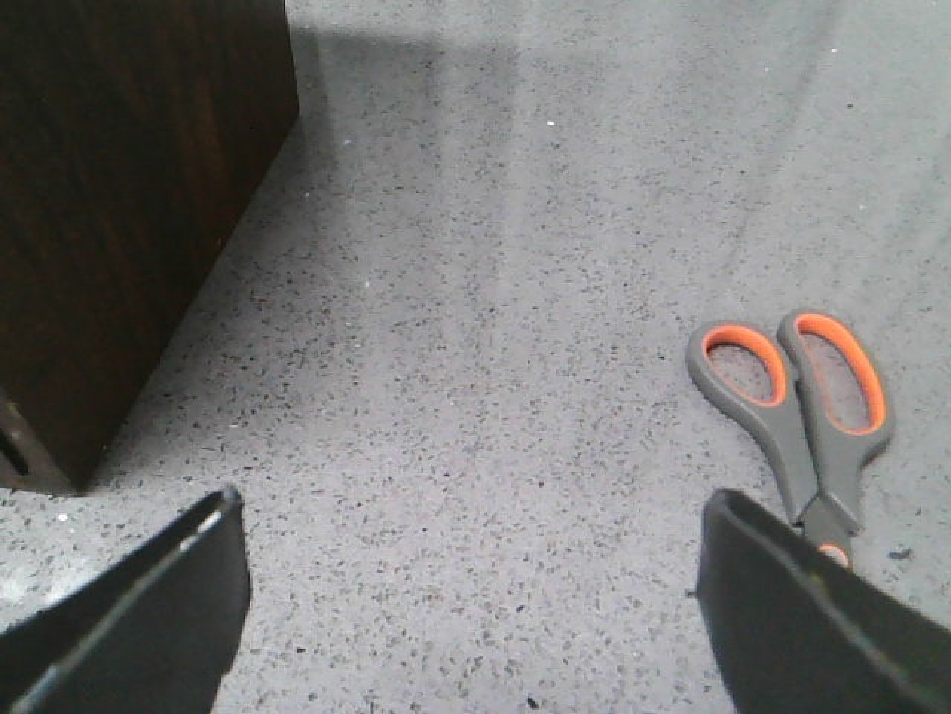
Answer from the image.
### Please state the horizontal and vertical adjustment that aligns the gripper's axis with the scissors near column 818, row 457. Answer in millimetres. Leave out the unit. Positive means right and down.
128, 66

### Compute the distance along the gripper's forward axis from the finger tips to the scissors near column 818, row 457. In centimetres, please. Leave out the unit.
14.1

